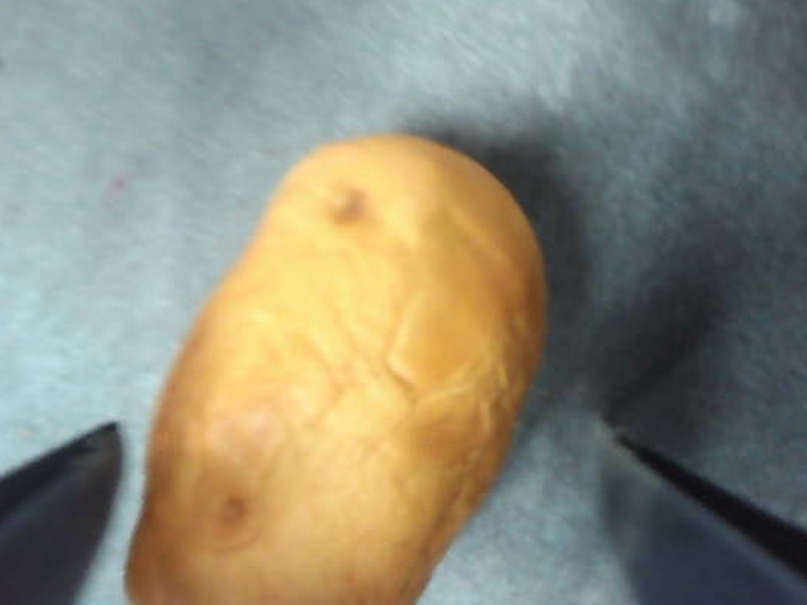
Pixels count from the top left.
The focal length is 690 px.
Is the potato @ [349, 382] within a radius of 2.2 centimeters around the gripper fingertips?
no
